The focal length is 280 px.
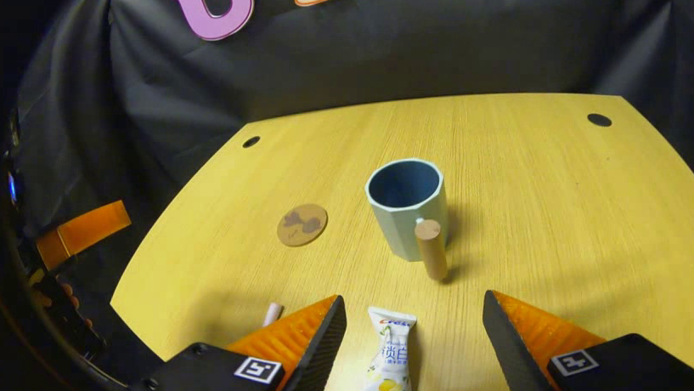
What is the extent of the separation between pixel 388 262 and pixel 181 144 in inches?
31.27

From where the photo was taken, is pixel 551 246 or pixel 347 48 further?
pixel 347 48

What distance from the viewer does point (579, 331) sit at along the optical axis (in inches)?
2.64

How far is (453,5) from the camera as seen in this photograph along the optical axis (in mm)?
389

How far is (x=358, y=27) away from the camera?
1.591 feet

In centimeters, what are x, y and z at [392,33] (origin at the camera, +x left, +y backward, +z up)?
(-7.6, -47.8, 38.8)

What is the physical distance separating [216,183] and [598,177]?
2.447 ft

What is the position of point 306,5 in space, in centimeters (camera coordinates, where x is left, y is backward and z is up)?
(12.4, -46.0, 46.3)

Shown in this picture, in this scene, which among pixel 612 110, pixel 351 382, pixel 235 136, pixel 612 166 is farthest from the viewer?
pixel 235 136

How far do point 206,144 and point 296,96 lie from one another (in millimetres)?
352

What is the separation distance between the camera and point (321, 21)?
488mm

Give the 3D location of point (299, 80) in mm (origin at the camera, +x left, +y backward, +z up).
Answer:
(135, -628, 322)

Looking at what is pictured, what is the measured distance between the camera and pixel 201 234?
1.546 feet

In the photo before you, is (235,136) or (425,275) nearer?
(425,275)

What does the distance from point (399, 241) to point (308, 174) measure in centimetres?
27.9

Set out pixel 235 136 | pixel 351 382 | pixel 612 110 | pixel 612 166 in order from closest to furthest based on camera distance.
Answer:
pixel 351 382 < pixel 612 166 < pixel 612 110 < pixel 235 136

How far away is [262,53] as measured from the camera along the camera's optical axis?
0.576m

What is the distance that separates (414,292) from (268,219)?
27.4 cm

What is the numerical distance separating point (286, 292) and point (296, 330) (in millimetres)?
231

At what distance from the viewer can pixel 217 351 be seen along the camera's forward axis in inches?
3.13

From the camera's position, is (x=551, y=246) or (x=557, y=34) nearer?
(x=551, y=246)

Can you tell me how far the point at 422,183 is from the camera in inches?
11.33

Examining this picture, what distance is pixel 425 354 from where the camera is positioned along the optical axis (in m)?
0.210
